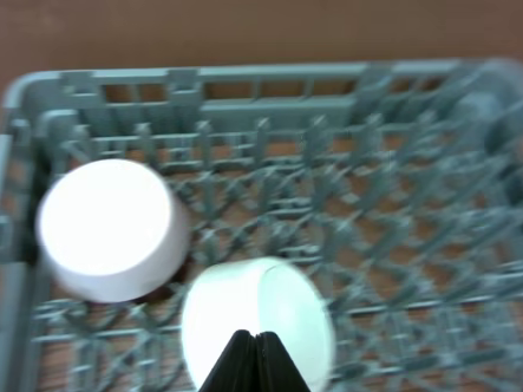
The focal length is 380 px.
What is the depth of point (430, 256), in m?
0.38
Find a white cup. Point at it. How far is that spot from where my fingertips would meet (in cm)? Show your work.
Where the fingertips would meet: pixel (252, 351), depth: about 9.5 cm
White cup: pixel (111, 214), depth: about 29.0 cm
Ahead = object depth - fingertip depth = 29.0 - 9.5 = 19.5 cm
Right of the fingertips: about -10.7 cm
Down from the fingertips: about -3.2 cm
Straight-line distance = sqrt(ahead^2 + right^2 + down^2) = sqrt(19.5^2 + (-10.7)^2 + (-3.2)^2) = 22.5 cm
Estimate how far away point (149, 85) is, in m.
0.36
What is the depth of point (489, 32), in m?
0.37
